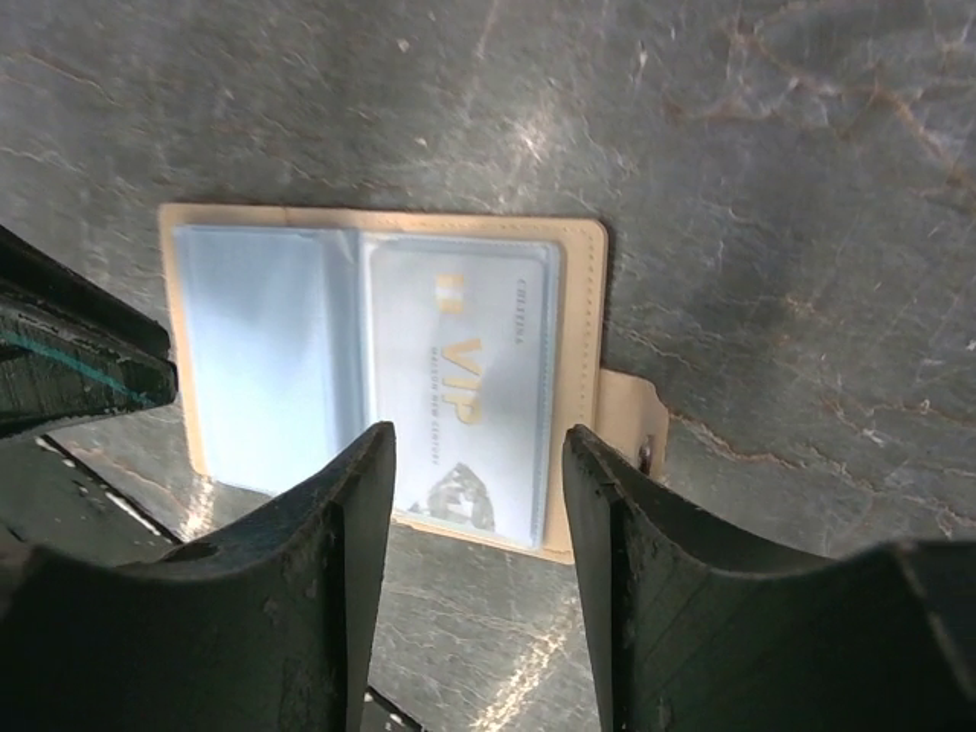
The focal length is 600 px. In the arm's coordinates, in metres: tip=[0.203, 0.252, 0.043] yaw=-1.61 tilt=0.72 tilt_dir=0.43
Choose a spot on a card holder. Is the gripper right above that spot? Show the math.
Card holder: pixel (321, 281)
Going straight down, the gripper lands at: (511, 407)
Gap right in the image ≈ -0.062 m
Gap up in the image ≈ 0.034 m
Image right, in the arm's axes = (cos(yaw), sin(yaw)) = (cos(-1.61), sin(-1.61)) = (-0.039, -0.999)
Image up, in the arm's axes = (-sin(yaw), cos(yaw)) = (0.999, -0.039)
Move = gap right × image right + gap up × image up = -0.062 × (-0.039, -0.999) + 0.034 × (0.999, -0.039) = (0.036, 0.061) m
Goal = tip + move = (0.203, 0.252) + (0.036, 0.061) = (0.239, 0.313) m
Length of the move = √(0.036² + 0.061²) = 0.071 m
Lined up (within 0.02 m)? 0.071 ≥ 0.02, so no
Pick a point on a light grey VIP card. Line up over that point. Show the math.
Light grey VIP card: pixel (459, 308)
Going straight down, the gripper lands at: (511, 407)
Gap right in the image ≈ -0.015 m
Gap up in the image ≈ 0.027 m
Image right, in the arm's axes = (cos(yaw), sin(yaw)) = (cos(-1.61), sin(-1.61)) = (-0.039, -0.999)
Image up, in the arm's axes = (-sin(yaw), cos(yaw)) = (0.999, -0.039)
Move = gap right × image right + gap up × image up = -0.015 × (-0.039, -0.999) + 0.027 × (0.999, -0.039) = (0.028, 0.014) m
Goal = tip + move = (0.203, 0.252) + (0.028, 0.014) = (0.231, 0.266) m
Length of the move = √(0.028² + 0.014²) = 0.031 m
Already lined up (within 0.02 m)? 0.031 ≥ 0.02, so no
